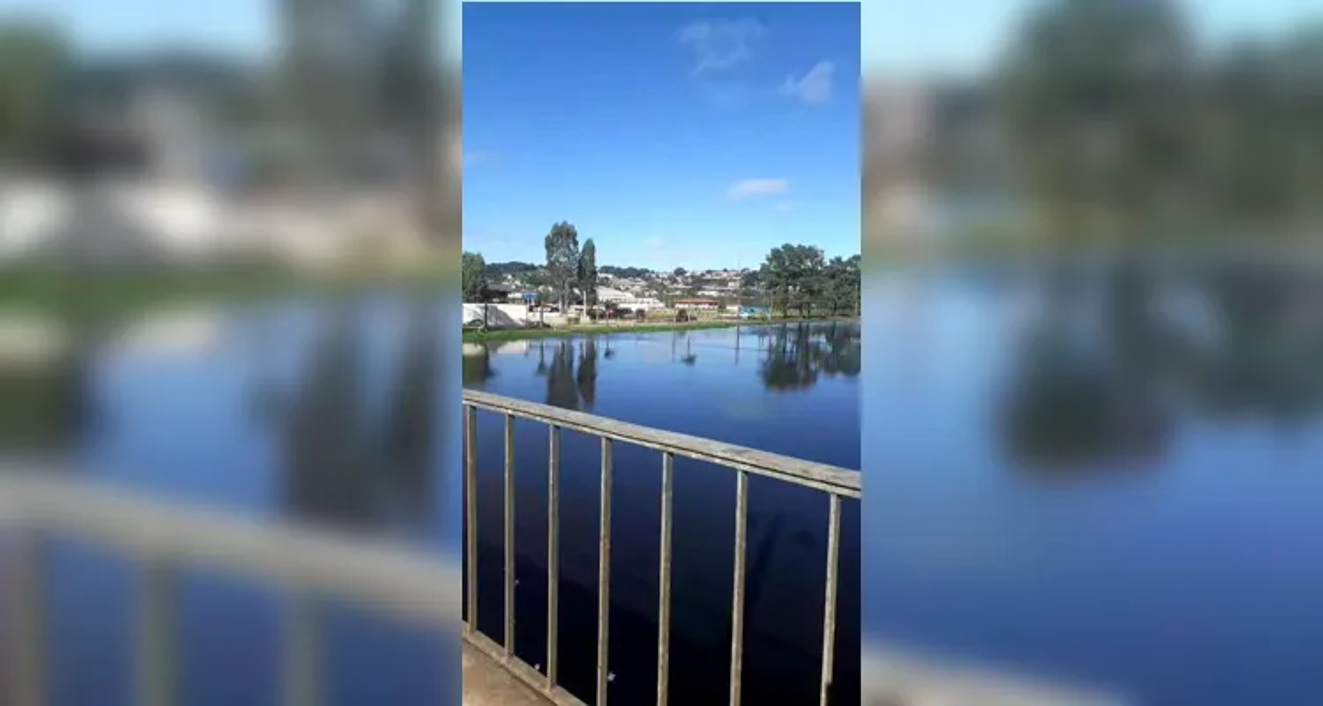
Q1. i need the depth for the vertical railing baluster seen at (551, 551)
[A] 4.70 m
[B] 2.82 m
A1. [B] 2.82 m

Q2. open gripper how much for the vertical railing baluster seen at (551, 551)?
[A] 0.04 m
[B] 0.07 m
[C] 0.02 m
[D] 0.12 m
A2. [A] 0.04 m

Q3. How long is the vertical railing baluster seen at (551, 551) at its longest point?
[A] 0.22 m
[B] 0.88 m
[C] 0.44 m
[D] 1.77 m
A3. [B] 0.88 m

